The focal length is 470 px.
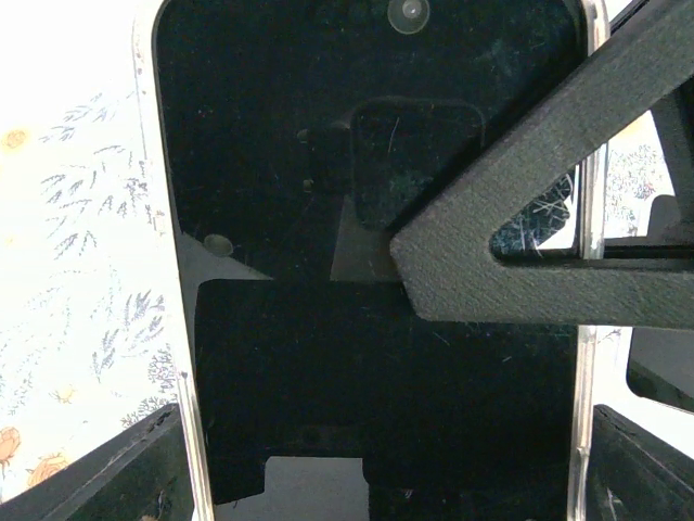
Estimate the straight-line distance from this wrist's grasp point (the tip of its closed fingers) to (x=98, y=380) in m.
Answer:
0.29

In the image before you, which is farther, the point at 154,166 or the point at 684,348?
the point at 684,348

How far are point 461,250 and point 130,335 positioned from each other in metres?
0.31

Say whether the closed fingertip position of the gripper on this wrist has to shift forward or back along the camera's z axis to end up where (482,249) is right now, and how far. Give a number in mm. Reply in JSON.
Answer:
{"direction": "back", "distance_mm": 20}

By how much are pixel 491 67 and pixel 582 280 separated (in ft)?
0.12

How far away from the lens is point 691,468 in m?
0.06

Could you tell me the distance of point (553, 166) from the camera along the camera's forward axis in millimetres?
69

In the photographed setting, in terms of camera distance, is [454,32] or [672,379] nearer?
[454,32]

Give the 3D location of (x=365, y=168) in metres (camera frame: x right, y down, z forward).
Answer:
(0.003, -0.015, 0.077)

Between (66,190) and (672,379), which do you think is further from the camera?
(66,190)

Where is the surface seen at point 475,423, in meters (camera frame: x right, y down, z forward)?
(0.023, 0.029, 0.083)

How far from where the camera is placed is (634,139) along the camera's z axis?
0.34 metres

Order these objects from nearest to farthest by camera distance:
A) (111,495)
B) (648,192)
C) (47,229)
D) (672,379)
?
(111,495) → (672,379) → (648,192) → (47,229)

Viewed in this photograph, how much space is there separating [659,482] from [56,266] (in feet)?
1.26

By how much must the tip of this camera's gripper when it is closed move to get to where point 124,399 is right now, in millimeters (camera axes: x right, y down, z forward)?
(-152, 56, 218)

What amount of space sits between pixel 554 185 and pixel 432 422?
46 mm

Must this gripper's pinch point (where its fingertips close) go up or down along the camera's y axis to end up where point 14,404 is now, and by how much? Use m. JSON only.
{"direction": "down", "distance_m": 0.059}

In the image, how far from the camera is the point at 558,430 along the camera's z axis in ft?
0.27

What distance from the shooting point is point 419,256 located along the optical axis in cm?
7.7

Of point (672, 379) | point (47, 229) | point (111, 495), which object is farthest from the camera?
point (47, 229)

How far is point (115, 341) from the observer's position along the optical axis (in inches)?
12.89

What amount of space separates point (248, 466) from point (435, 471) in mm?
35

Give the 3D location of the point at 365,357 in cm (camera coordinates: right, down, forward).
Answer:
(0.3, 1.7, 8.3)

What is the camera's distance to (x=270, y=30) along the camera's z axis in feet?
0.24

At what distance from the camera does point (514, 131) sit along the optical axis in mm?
70

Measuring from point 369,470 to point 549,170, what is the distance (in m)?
0.06

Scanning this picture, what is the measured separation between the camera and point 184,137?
0.260 feet
